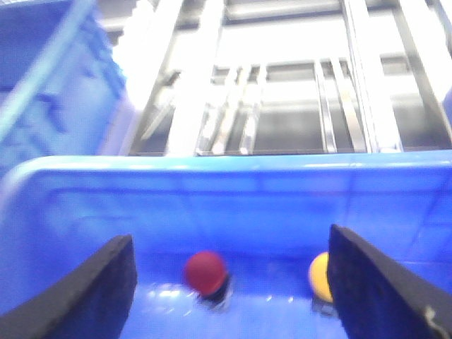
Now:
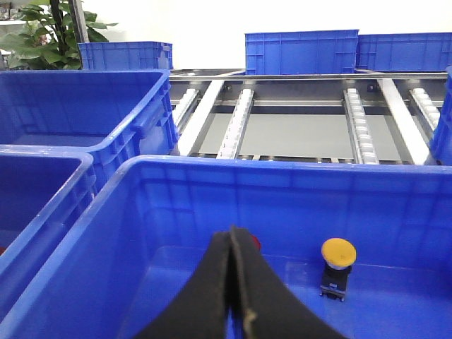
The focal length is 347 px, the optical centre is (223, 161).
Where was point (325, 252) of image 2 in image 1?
[314, 277]
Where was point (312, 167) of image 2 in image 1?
[287, 167]
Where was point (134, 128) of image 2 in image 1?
[46, 97]
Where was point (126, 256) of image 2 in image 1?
hidden
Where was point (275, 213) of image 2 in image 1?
[245, 218]
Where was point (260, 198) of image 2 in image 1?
[220, 203]
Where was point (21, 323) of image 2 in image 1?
out of view
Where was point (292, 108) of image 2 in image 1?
[277, 15]
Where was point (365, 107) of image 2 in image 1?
[370, 5]
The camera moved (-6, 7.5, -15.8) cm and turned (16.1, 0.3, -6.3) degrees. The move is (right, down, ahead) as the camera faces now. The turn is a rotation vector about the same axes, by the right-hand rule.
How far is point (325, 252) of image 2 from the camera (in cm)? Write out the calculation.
Match in image 1: (314, 277)
Lens distortion: small
Without the rotation = (314, 277) rotated by (-16.1, -0.3, 6.3) degrees = (305, 411)
Disparity in y = 411 - 252 = 159 px
Pixels from centre = 411 - 161 = 250 px
Depth = (focal length · move down - pixels from centre · move ahead) / disparity = (347 · 7.5 - 250 · (-15.8)) / 159 = (2602.5 - (-3950)) / 159 = 6552.5 / 159 = 41.2 cm
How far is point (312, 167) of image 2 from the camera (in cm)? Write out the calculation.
Match in image 1: (287, 167)
Lens distortion: small
Without the rotation = (287, 167) rotated by (-16.1, -0.3, 6.3) degrees = (282, 275)
Disparity in y = 275 - 167 = 108 px
Pixels from centre = 275 - 161 = 114 px
Depth = (focal length · move down - pixels from centre · move ahead) / disparity = (347 · 7.5 - 114 · (-15.8)) / 108 = (2602.5 - (-1801.2)) / 108 = 4403.7 / 108 = 40.8 cm
